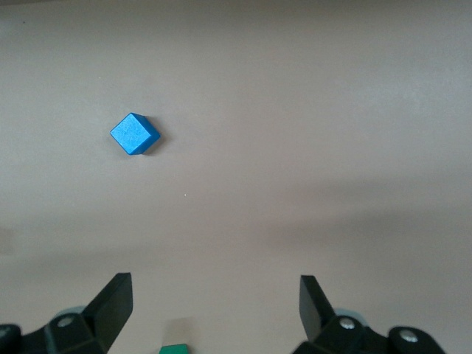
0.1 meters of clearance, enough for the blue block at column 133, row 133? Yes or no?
Yes.

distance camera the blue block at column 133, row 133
17.4 inches.

